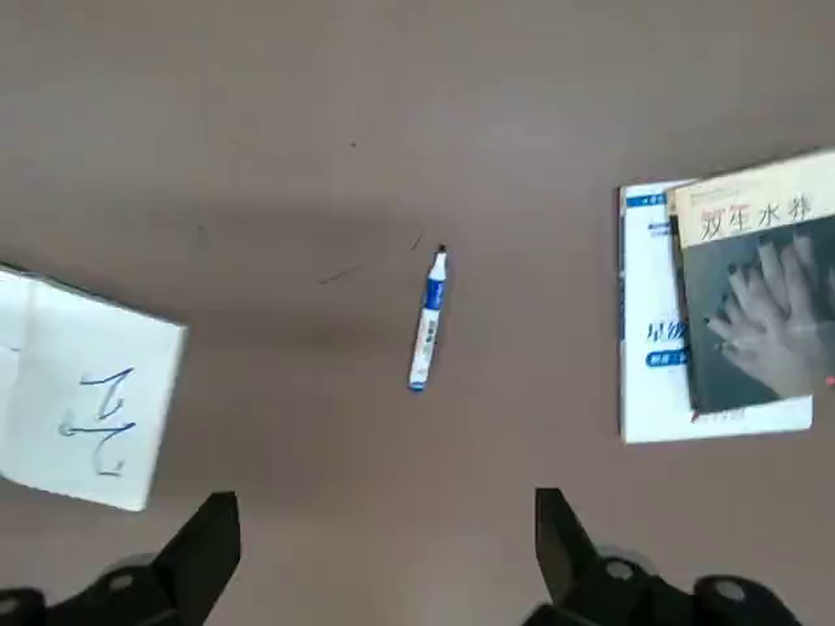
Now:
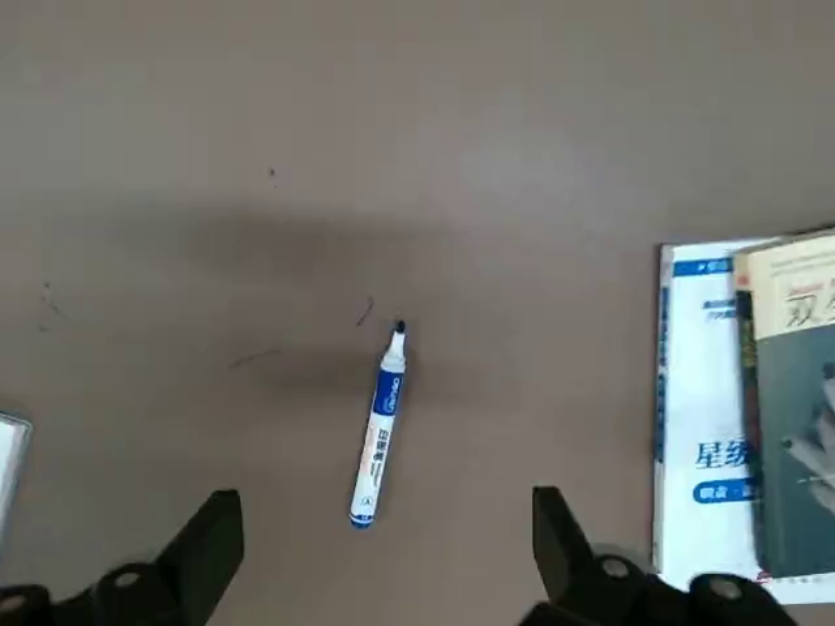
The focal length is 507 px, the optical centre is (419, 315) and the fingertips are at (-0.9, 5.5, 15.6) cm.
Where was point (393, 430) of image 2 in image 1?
[439, 320]
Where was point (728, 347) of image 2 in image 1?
[666, 255]
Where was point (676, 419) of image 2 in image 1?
[631, 308]
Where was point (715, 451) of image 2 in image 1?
[660, 329]
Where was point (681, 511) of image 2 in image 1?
[638, 374]
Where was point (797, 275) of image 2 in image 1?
[708, 203]
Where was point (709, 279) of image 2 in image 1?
[651, 209]
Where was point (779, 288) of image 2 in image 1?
[696, 213]
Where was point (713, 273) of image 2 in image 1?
[654, 204]
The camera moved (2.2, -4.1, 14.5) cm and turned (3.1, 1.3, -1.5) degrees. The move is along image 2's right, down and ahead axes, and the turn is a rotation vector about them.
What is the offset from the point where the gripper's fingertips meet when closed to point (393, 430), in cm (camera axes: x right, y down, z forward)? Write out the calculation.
In image 1: (439, 320)
Lens distortion: small
Corrected for the turn = (439, 320) rotated by (-3.1, -1.3, 1.5) degrees = (427, 348)
Shift in y = 348 - 430 = -82 px
Pixels from centre = 348 - 315 = 33 px
Depth = (focal length * move down - pixels from centre * move ahead) / shift = (507 * (-4.1) - 33 * 14.5) / (-82) = (-2078.7 - 478.5) / (-82) = -2557.2 / (-82) = 31.2 cm
Right of the camera = (x - centre x) * depth / focal length = (393 - 419) * 31.2 / 507 = -1.6 cm
Down from the camera = (y - centre y) * depth / focal length = (430 - 315) * 31.2 / 507 = 7.1 cm
Offset = (right, down, depth) - fingertips = (-1.6, 7.1, 31.2) - (-0.9, 5.5, 15.6) = (-0.7, 1.6, 15.6) cm
If I closed now, would that point be between the fingertips? no
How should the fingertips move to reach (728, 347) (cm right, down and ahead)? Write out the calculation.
In image 1: (666, 255)
Lens distortion: small
Corrected for the turn = (666, 255) rotated by (-3.1, -1.3, 1.5) degrees = (652, 289)
Shift in x = 652 - 728 = -76 px
Pixels from centre = 652 - 419 = 233 px
Depth = (focal length * move right - pixels from centre * move ahead) / shift = (507 * 2.2 - 233 * 14.5) / (-76) = (1115.4 - 3378.5) / (-76) = -2263.1 / (-76) = 29.8 cm
Right of the camera ~ 18.4 cm
Down from the camera ~ 1.9 cm
Offset = (right, down, depth) - fingertips = (18.4, 1.9, 29.8) - (-0.9, 5.5, 15.6) = (19.3, -3.6, 14.2) cm
If I closed now, would that point be between the fingertips? no
